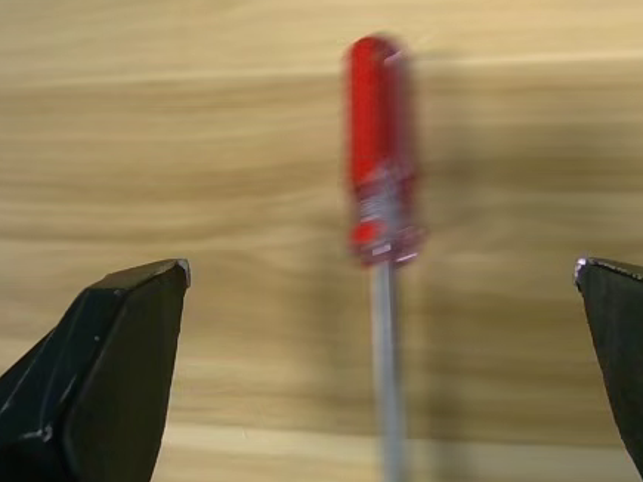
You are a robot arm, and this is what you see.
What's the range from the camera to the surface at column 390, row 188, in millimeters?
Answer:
It's 166 millimeters away.
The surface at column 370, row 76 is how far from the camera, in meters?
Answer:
Looks like 0.183 meters.
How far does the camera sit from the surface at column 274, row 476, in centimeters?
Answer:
The camera is 15.7 centimeters from the surface at column 274, row 476.
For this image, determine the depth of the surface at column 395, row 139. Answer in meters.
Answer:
0.174 meters or so.
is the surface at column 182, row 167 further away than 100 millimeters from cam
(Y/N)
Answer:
Y
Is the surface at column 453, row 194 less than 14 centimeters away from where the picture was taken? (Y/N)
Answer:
N
